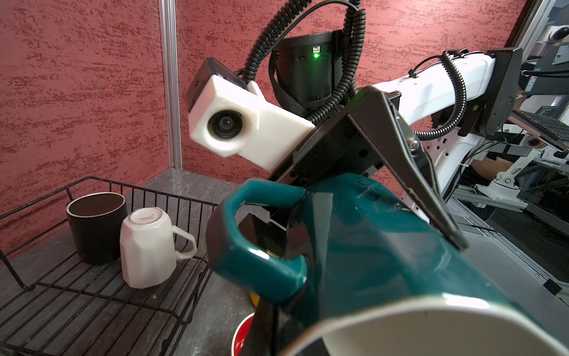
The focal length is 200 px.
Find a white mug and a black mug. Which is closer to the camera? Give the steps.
White mug: at (149, 254), depth ≈ 32.5 cm
Black mug: at (97, 213), depth ≈ 35.9 cm
Comparison: 32.5 < 35.9
Answer: white mug
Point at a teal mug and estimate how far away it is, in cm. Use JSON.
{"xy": [406, 289], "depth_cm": 4.7}
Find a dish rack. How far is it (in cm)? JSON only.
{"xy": [78, 312], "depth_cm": 31.4}
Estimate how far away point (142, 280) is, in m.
0.338
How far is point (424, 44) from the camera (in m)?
0.581
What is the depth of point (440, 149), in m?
0.361
